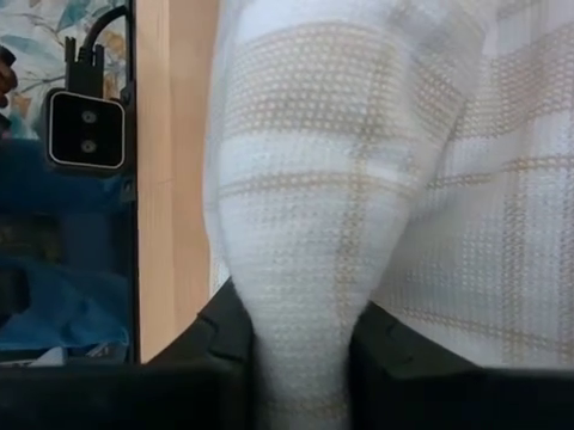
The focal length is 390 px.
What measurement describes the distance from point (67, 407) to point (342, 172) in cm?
6.3

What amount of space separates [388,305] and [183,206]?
127mm

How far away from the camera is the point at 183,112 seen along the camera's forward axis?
20.6 cm

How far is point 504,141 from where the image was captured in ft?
0.323

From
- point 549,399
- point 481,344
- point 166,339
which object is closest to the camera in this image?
point 549,399

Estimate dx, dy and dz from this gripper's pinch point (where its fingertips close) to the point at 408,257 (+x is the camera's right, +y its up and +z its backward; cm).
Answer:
(3.3, 0.7, -0.1)

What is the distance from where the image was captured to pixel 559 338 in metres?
0.091

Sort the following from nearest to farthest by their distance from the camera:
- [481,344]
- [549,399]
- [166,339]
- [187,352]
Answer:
[549,399]
[187,352]
[481,344]
[166,339]

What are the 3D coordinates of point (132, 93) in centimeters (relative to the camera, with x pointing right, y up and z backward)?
(-10.3, 8.1, -25.1)

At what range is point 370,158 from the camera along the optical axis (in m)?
0.085

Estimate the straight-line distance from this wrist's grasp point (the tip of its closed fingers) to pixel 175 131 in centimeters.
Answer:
13.7

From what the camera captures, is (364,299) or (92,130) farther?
(92,130)

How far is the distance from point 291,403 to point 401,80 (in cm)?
7.3

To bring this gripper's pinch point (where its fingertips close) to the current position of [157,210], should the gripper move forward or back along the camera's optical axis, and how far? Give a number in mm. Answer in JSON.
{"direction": "forward", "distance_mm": 116}

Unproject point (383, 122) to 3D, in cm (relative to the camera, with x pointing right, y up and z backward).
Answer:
(2.1, 2.0, -8.7)

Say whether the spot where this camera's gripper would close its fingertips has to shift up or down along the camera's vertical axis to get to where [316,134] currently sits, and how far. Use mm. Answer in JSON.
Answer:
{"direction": "up", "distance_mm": 36}

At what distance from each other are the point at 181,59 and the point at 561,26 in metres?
0.174

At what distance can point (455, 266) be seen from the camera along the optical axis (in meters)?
0.104

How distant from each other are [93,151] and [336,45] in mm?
194

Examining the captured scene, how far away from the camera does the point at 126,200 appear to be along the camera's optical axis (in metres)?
0.257

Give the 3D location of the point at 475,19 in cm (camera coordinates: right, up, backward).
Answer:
(4.5, 4.7, -9.8)

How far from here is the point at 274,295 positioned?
7.7 cm

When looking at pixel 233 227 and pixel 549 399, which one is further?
pixel 233 227

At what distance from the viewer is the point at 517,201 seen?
0.312ft

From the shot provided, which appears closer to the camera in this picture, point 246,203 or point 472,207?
point 246,203

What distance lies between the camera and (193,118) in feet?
0.654
